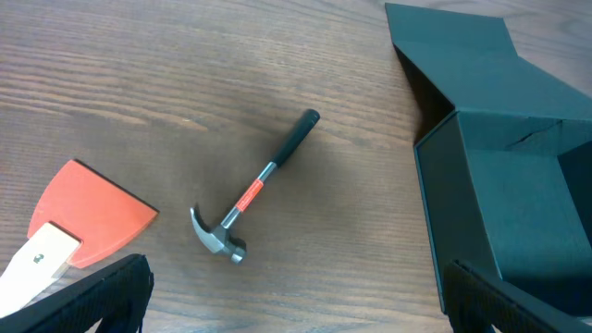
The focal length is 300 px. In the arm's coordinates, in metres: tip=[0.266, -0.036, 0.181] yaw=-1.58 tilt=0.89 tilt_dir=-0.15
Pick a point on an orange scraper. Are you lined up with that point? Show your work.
Orange scraper: at (89, 217)
Where the gripper would land if it went straight down: (260, 291)
Offset right in the image ≈ -0.153 m
Offset up in the image ≈ 0.057 m
Image right, in the arm's axes = (cos(yaw), sin(yaw)) = (cos(-1.58), sin(-1.58)) = (-0.009, -1.000)
Image up, in the arm's axes = (-sin(yaw), cos(yaw)) = (1.000, -0.009)
Move = offset right × image right + offset up × image up = -0.153 × (-0.009, -1.000) + 0.057 × (1.000, -0.009) = (0.058, 0.152) m
Goal = tip + move = (0.266, -0.036) + (0.058, 0.152) = (0.324, 0.116) m
Distance to move = √(0.058² + 0.152²) = 0.163 m
Lined up (within 0.02 m)? 0.163 ≥ 0.02, so no
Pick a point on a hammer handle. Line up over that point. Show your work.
Hammer handle: at (311, 116)
Where the gripper would land if it went straight down: (260, 291)
Offset right in the image ≈ 0.046 m
Offset up in the image ≈ 0.184 m
Image right, in the arm's axes = (cos(yaw), sin(yaw)) = (cos(-1.58), sin(-1.58)) = (-0.009, -1.000)
Image up, in the arm's axes = (-sin(yaw), cos(yaw)) = (1.000, -0.009)
Move = offset right × image right + offset up × image up = 0.046 × (-0.009, -1.000) + 0.184 × (1.000, -0.009) = (0.184, -0.048) m
Goal = tip + move = (0.266, -0.036) + (0.184, -0.048) = (0.450, -0.084) m
Distance to move = √(0.184² + (-0.048)²) = 0.190 m
Already lined up (within 0.02 m)? 0.190 ≥ 0.02, so no
